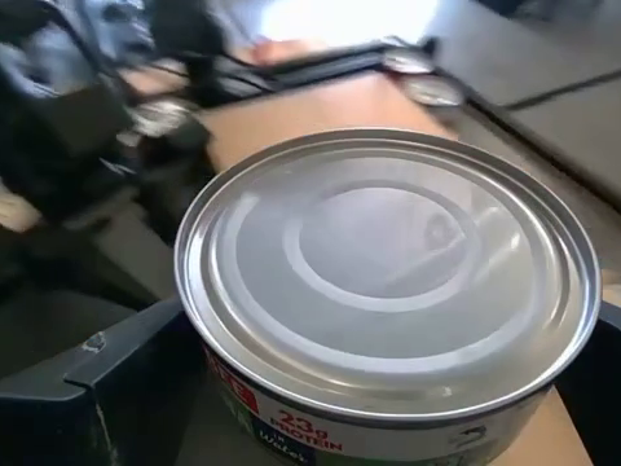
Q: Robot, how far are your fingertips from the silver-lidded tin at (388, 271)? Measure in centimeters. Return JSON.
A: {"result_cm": 2.5}
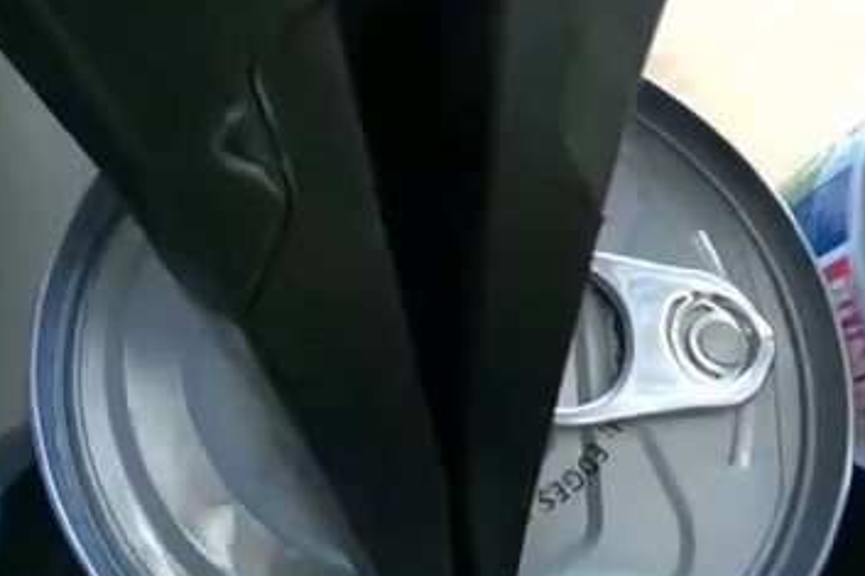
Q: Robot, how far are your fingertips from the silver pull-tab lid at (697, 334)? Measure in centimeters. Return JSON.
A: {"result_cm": 3.8}
